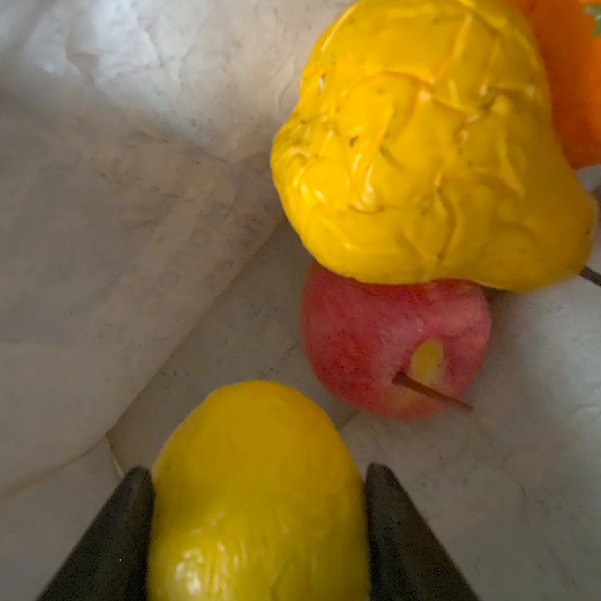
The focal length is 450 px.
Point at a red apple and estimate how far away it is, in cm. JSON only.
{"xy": [389, 338], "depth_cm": 13.0}
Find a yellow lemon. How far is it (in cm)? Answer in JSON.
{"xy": [255, 517], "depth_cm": 8.1}
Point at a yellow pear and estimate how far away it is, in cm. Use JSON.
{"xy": [417, 138], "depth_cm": 8.4}
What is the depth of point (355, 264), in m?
0.10
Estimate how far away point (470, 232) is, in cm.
9.1
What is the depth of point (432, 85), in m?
0.08
